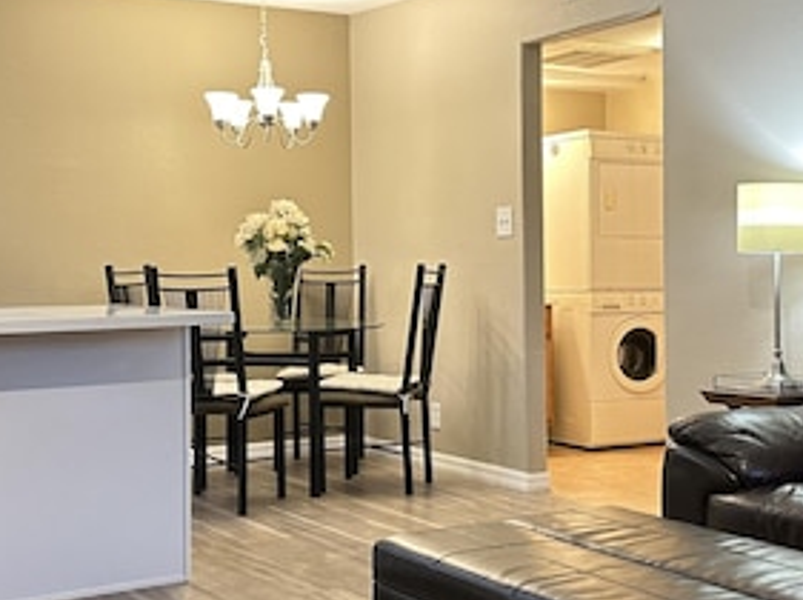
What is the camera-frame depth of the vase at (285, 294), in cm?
625.4
